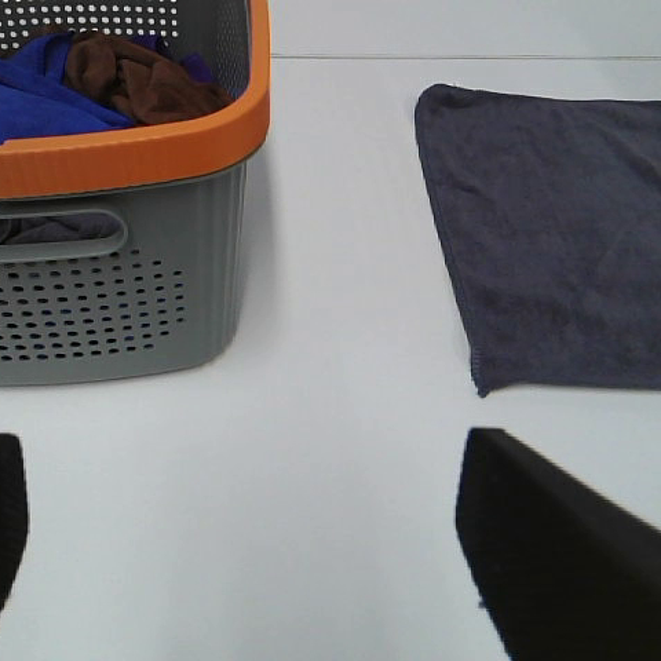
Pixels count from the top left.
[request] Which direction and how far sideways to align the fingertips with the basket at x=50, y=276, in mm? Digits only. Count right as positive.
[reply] -93
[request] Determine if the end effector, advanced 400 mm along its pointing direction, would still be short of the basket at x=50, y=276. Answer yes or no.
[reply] no
